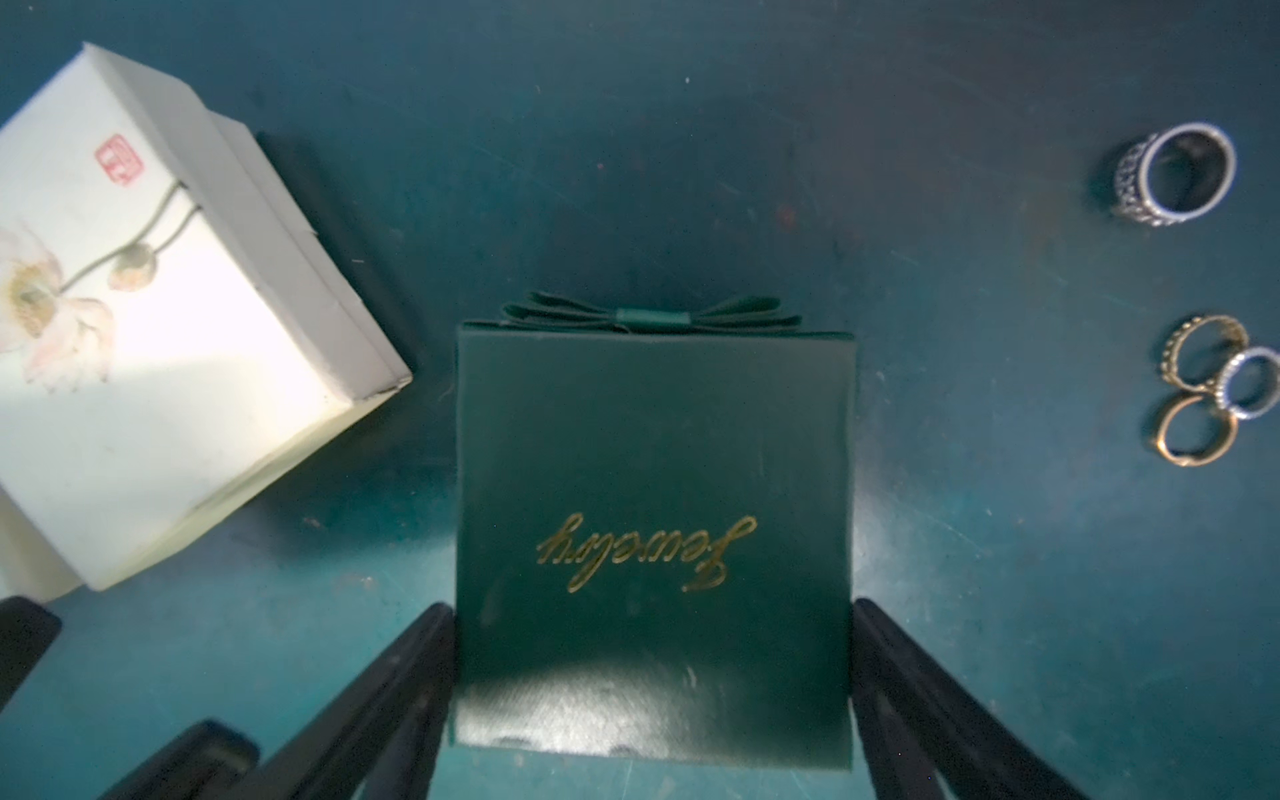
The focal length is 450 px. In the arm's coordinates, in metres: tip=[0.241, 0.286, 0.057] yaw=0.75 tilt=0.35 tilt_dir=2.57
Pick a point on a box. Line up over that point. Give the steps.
Box: pixel (655, 457)
Spot straight below the gripper: (640, 644)
Error right in the picture ≈ 0.004 m
Error up in the picture ≈ 0.039 m
Picture right, in the arm's axes = (cos(yaw), sin(yaw)) = (cos(0.75), sin(0.75)) = (0.732, 0.682)
Picture up, in the arm's axes = (-sin(yaw), cos(yaw)) = (-0.682, 0.732)
Move = error right × picture right + error up × picture up = 0.004 × (0.732, 0.682) + 0.039 × (-0.682, 0.732) = (-0.024, 0.031) m
Goal = tip + move = (0.241, 0.286) + (-0.024, 0.031) = (0.217, 0.317) m
Distance to move = √((-0.024)² + 0.031²) = 0.039 m
Lined up already (within 0.02 m)? 0.039 ≥ 0.02, so no
